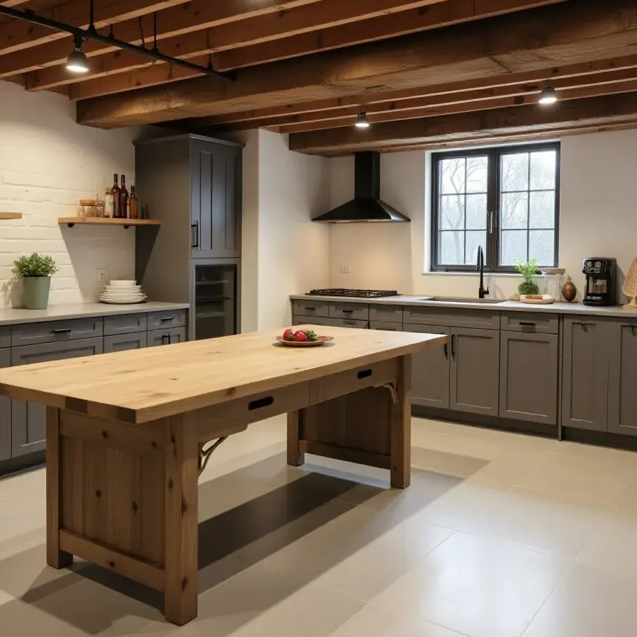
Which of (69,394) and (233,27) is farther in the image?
(233,27)

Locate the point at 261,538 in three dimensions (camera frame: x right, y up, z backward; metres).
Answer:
(-0.26, -1.01, -3.27)

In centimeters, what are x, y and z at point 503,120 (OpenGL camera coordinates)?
(134, 143, -522)

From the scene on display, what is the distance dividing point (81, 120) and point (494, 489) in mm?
3764

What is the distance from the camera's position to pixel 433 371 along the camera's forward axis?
18.4 ft

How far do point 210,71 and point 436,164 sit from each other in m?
2.86

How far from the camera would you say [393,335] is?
4.06 metres

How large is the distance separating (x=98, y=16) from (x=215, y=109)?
1326 mm

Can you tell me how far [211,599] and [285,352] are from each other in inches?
44.5

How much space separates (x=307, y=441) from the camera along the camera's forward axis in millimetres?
4363

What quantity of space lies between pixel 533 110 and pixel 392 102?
1.02 meters

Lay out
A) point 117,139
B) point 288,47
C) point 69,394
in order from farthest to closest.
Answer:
point 117,139 > point 288,47 > point 69,394

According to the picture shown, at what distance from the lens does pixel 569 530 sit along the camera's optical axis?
3399mm

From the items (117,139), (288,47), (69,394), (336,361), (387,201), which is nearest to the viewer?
(69,394)

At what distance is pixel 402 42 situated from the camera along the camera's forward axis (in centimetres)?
366

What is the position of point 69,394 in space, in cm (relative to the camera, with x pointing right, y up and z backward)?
(-80, -25, -230)

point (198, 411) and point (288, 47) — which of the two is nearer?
point (198, 411)

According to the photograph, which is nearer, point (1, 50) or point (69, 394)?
point (69, 394)

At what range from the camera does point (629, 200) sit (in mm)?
5295

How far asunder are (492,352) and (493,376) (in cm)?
18

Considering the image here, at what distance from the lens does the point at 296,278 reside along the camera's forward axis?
21.1 ft

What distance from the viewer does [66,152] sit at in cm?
512

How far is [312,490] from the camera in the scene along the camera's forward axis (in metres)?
3.92
